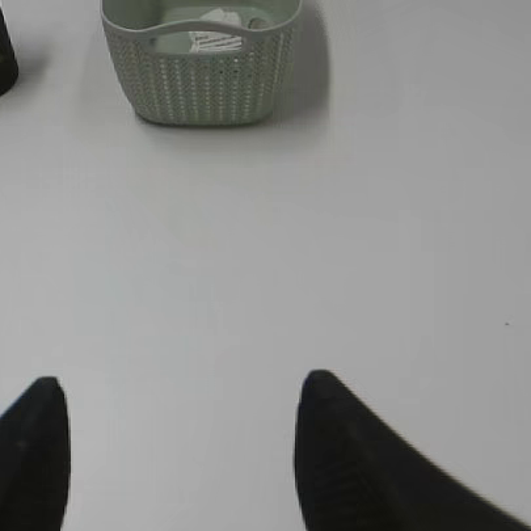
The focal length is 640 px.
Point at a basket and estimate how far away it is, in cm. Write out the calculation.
Pixel: (172, 84)
Edge pixels: (114, 62), (291, 62)
Size in the image = 291 - 114 = 177 px
Physical size ≈ 13.2 cm
Distance = focal length · physical size / size in the image = 640 · 13.2 / 177 = 47.7 cm
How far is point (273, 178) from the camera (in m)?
0.48
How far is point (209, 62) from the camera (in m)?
0.46
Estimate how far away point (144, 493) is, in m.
0.34
